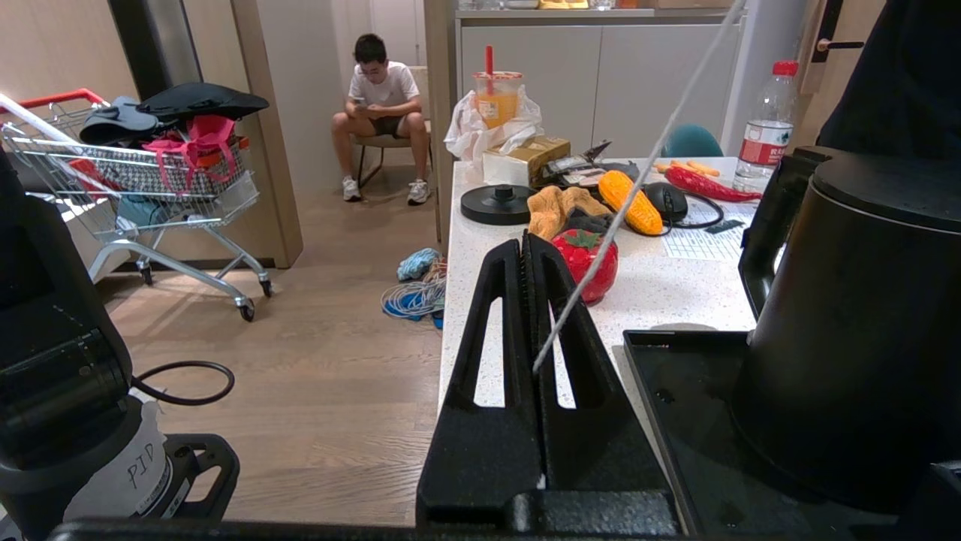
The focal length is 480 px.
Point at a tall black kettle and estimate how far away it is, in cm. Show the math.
Pixel: (845, 400)
Edges: (845, 152), (845, 503)
Size in the image = 503 - 152 = 351 px
Actual size ≈ 22.0 cm
Depth = focal length × actual size / size in the image = 480 × 22.0 / 351 = 30.1 cm
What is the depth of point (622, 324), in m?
0.485
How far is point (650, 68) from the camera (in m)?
1.780
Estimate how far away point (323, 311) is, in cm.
208.2
